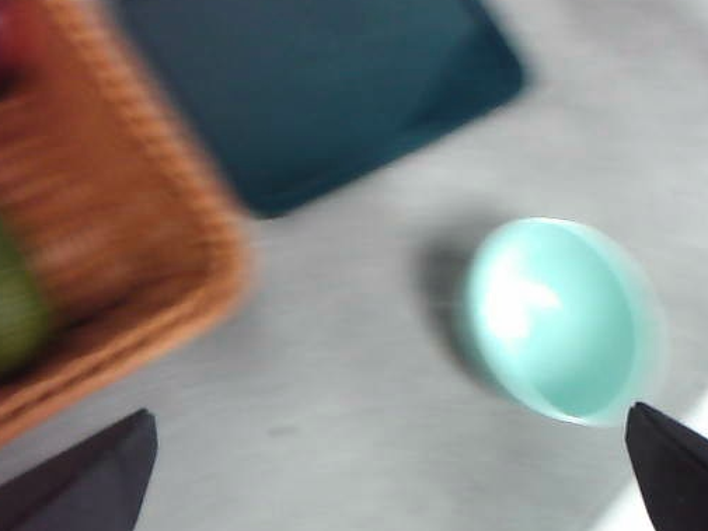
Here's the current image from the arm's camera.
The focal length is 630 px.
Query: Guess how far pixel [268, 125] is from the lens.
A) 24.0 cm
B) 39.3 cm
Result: B
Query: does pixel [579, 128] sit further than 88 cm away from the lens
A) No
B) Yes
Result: A
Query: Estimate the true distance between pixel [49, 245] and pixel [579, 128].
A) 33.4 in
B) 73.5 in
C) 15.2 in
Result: C
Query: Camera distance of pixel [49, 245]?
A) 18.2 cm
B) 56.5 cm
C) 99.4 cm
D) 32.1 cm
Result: D
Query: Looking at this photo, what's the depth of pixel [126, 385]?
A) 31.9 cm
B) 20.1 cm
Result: A
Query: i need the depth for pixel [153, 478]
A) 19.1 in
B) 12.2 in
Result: B
